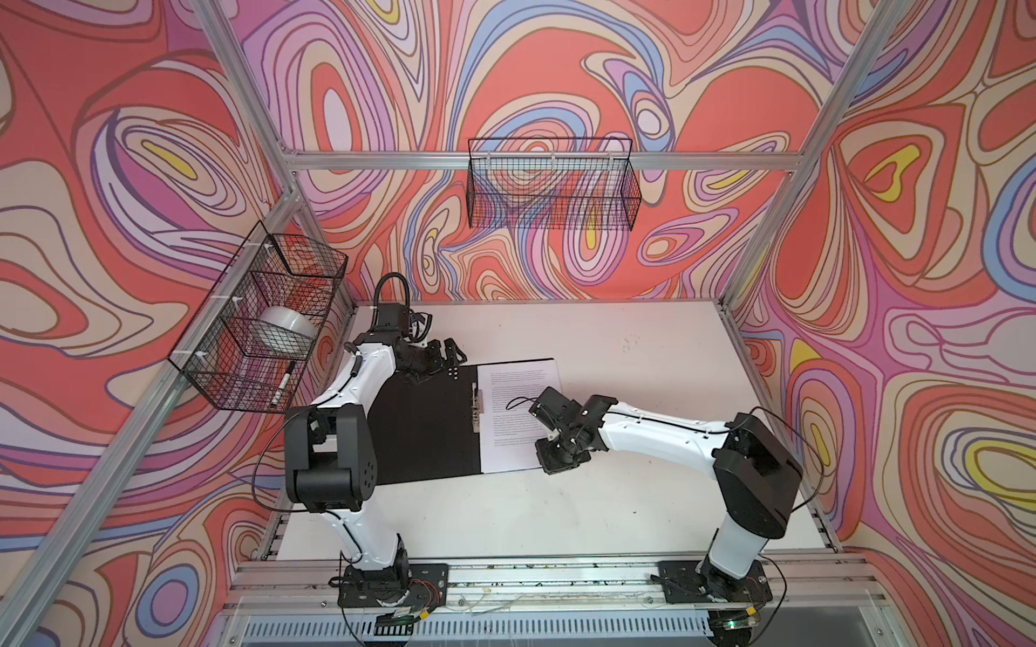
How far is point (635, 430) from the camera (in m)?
0.569
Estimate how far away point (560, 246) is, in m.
1.135
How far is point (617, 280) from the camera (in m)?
1.224
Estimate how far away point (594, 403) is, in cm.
65.0
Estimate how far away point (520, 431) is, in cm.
95.0
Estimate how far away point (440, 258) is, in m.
1.161
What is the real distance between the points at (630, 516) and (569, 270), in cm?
69.6
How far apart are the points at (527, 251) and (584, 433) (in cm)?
67.1
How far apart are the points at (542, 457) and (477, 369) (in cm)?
37.7
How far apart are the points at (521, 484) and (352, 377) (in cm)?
48.2
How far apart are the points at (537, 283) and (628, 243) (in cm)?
29.4
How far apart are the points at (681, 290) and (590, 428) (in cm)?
82.9
